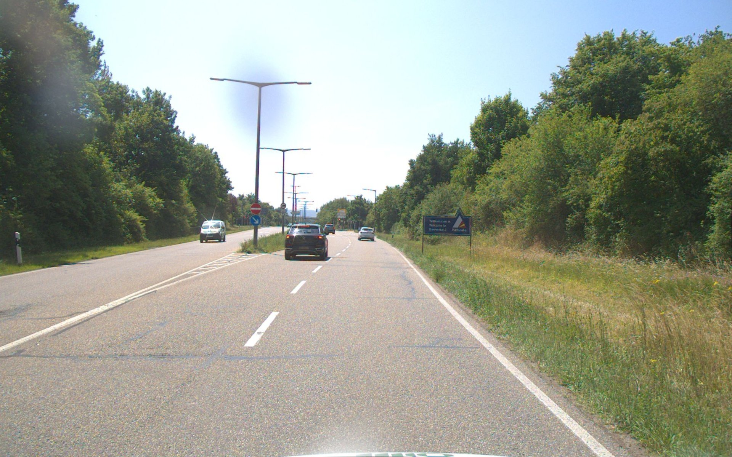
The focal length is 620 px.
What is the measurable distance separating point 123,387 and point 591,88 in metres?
39.9

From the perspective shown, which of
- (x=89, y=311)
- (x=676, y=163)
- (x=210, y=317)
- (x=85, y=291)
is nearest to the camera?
(x=210, y=317)

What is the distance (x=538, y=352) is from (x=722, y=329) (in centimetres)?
194

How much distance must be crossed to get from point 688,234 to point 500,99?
30988mm

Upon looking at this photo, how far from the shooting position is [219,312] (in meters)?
10.7

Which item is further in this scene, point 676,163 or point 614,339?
point 676,163

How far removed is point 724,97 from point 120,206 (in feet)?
127

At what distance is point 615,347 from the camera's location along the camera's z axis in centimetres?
780

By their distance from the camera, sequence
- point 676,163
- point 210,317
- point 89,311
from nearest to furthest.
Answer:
point 210,317 → point 89,311 → point 676,163

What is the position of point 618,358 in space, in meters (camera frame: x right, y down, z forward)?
(2.72, 1.41, 6.82)

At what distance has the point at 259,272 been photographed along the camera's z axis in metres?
19.3

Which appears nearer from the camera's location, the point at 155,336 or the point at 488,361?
the point at 488,361

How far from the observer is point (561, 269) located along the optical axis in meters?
20.4

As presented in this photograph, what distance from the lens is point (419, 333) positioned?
883cm

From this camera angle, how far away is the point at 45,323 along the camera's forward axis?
9.56m

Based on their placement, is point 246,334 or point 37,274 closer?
point 246,334

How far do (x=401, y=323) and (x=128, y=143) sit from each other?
54164 millimetres

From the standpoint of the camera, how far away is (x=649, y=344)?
24.6 ft

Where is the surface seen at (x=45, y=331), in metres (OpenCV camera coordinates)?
(-4.70, 1.46, 8.85)

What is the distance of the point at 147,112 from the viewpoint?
63398mm

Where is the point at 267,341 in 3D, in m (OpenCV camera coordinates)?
(-1.37, 1.45, 8.04)

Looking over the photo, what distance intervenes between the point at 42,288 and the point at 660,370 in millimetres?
13937

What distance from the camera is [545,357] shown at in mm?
7061
